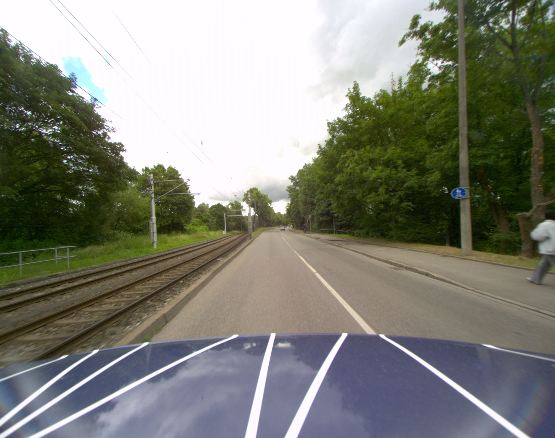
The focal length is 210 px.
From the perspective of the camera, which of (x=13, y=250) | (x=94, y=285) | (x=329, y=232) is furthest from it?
(x=329, y=232)

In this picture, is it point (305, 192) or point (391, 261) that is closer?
point (391, 261)

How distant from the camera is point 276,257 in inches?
480

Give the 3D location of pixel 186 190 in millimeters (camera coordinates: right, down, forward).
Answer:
(-15924, -4954, 36989)

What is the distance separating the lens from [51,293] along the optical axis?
7119mm

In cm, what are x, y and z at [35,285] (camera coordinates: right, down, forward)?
(-916, 250, 775)

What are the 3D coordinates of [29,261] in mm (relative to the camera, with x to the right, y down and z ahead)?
(-15163, 2624, 12577)

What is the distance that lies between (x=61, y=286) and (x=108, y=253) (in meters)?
7.54

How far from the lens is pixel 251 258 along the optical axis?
11305mm

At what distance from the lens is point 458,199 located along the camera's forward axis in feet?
26.8

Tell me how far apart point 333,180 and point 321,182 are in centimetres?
102

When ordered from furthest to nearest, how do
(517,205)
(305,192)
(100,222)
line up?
1. (305,192)
2. (100,222)
3. (517,205)

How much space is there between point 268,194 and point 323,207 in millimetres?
40711

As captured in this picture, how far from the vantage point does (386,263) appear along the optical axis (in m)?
9.12

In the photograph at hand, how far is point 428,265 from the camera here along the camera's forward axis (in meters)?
8.09

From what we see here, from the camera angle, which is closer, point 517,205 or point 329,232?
point 517,205

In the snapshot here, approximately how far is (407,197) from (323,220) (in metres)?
22.1

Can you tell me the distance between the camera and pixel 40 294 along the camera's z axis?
6964mm

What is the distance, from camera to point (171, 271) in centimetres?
984

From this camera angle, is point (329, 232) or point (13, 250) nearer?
point (13, 250)

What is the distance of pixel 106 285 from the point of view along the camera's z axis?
7.77 meters

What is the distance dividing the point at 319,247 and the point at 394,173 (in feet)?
24.8

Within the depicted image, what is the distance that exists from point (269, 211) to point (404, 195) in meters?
58.3
